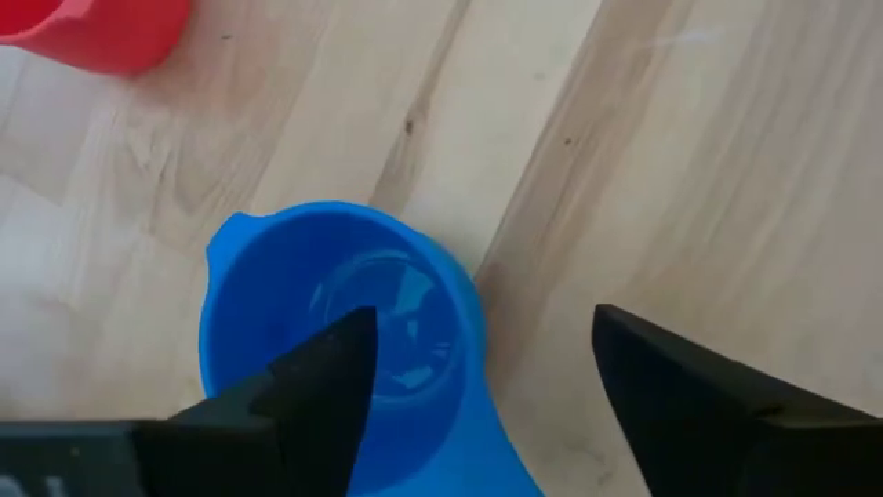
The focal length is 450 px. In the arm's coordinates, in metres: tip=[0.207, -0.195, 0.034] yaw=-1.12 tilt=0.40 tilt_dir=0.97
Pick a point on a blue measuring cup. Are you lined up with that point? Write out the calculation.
Blue measuring cup: at (414, 332)
Spot straight below the gripper: (501, 309)
Gap right in the picture ~ -0.028 m
Gap up in the picture ~ -0.008 m
Picture right, in the arm's axes = (cos(yaw), sin(yaw)) = (cos(-1.12), sin(-1.12)) = (0.436, -0.900)
Picture up, in the arm's axes = (-sin(yaw), cos(yaw)) = (0.900, 0.436)
Move = gap right * picture right + gap up * picture up = -0.028 * (0.436, -0.900) + (-0.008) * (0.900, 0.436) = (-0.019, 0.022) m
Goal = tip + move = (0.207, -0.195) + (-0.019, 0.022) = (0.188, -0.173) m
Length of the move = sqrt((-0.019)**2 + 0.022**2) = 0.029 m
Lined up (within 0.02 m)? 0.029 >= 0.02, so no
